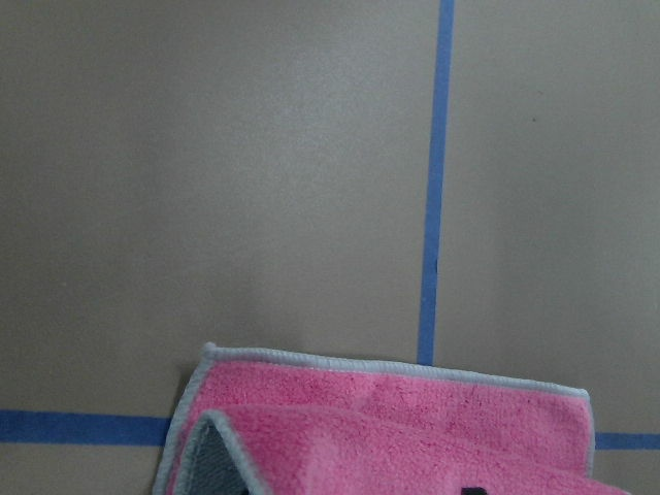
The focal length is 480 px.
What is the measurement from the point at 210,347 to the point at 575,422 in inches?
8.54

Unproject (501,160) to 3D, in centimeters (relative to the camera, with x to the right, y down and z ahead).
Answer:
(10.0, -5.2, 27.8)

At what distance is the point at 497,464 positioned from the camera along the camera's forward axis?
0.194 meters

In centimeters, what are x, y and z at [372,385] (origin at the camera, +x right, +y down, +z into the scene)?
(1.9, 6.1, 21.5)

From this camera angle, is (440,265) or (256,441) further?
(440,265)

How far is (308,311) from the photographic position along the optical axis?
0.209m

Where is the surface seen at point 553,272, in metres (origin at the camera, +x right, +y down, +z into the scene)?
(0.134, 0.014, 0.288)

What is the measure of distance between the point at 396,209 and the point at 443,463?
0.117m

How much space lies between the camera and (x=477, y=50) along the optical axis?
279 mm

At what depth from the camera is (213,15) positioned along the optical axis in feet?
0.670

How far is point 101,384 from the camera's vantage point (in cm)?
16.8

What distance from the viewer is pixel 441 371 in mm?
236

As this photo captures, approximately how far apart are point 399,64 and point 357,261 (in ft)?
0.354

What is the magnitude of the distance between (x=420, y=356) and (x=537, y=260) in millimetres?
103

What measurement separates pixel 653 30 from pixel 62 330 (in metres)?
0.459

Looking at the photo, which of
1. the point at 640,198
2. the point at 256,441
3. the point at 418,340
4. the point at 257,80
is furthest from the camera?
the point at 640,198

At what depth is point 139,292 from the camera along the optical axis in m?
0.178

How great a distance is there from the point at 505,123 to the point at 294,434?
0.719ft

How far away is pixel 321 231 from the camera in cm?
21.6

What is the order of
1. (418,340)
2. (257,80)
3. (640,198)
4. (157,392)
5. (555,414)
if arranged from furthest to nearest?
(640,198) > (555,414) > (418,340) > (257,80) > (157,392)

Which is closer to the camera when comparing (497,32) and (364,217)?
(364,217)

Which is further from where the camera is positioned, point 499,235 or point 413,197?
point 499,235

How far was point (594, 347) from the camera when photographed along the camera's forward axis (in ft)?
0.977
